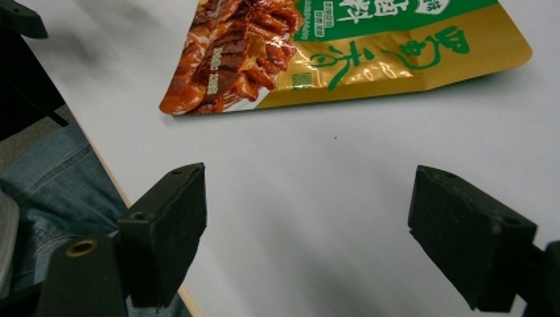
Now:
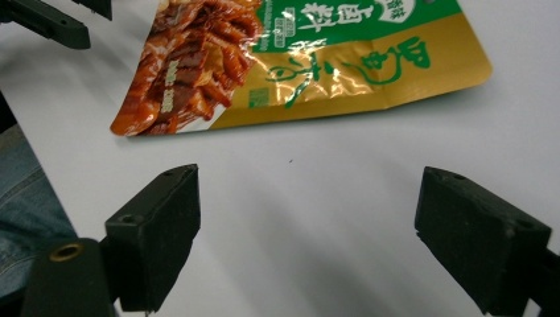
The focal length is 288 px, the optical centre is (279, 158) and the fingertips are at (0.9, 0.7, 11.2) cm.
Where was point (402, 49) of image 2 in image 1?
[439, 37]
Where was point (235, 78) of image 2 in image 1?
[278, 64]
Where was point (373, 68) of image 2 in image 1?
[411, 54]
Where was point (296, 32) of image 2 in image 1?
[335, 24]
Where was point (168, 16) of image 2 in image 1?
[208, 9]
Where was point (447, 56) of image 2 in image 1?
[485, 42]
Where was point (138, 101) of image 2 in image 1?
[183, 84]
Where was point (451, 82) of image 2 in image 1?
[490, 65]
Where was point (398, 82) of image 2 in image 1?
[437, 66]
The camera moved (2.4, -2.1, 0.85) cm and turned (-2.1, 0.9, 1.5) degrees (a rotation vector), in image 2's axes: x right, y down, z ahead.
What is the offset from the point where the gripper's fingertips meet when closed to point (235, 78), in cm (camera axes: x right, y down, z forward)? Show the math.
Same point in image 1: (278, 64)
Lens distortion: small
Corrected for the turn = (278, 64) rotated by (2.1, -0.9, -1.5) degrees = (271, 52)
Parallax in x = 271 - 235 = 36 px
Pixels from centre = 271 - 279 = -8 px
Depth = (focal length * move right - pixels from centre * move ahead) / parallax = (288 * 2.4 - (-8) * 0.85) / 36 = (691.2 - (-6.8)) / 36 = 698 / 36 = 19.4 cm
Right of the camera = (x - centre x) * depth / focal length = (235 - 279) * 19.4 / 288 = -3.0 cm
Down from the camera = (y - centre y) * depth / focal length = (78 - 158) * 19.4 / 288 = -5.4 cm
From the fingertips = (right, down, depth) - fingertips = (-3.0, -5.4, 19.4) - (0.9, 0.7, 11.2) = (-3.9, -6.1, 8.2) cm
Would closing now pinch that exact spot? no
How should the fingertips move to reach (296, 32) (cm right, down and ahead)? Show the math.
Same point in image 1: (335, 24)
Lens distortion: small
Corrected for the turn = (335, 24) rotated by (2.1, -0.9, -1.5) degrees = (328, 10)
Parallax in x = 328 - 296 = 32 px
Pixels from centre = 328 - 279 = 49 px
Depth = (focal length * move right - pixels from centre * move ahead) / parallax = (288 * 2.4 - 49 * 0.85) / 32 = (691.2 - 41.65) / 32 = 649.55 / 32 = 20.3 cm
Right of the camera = (x - centre x) * depth / focal length = (296 - 279) * 20.3 / 288 = 1.2 cm
Down from the camera = (y - centre y) * depth / focal length = (32 - 158) * 20.3 / 288 = -8.9 cm
From the fingertips = (right, down, depth) - fingertips = (1.2, -8.9, 20.3) - (0.9, 0.7, 11.2) = (0.3, -9.6, 9.1) cm
Would closing now pinch that exact spot? no
